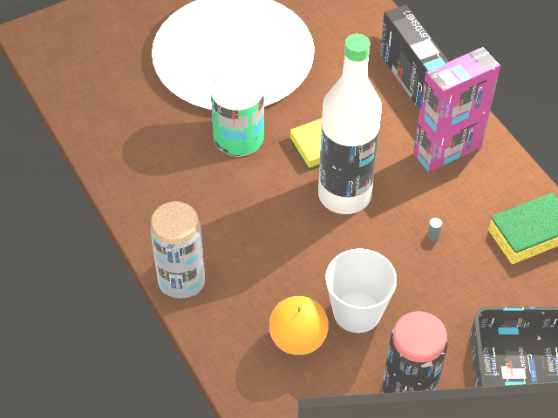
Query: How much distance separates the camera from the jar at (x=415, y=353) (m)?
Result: 1.31 m
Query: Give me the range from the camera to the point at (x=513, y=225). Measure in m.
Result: 1.56 m
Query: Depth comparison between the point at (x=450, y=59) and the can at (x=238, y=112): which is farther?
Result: the point at (x=450, y=59)
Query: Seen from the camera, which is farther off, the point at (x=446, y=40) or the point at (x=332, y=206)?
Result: the point at (x=446, y=40)
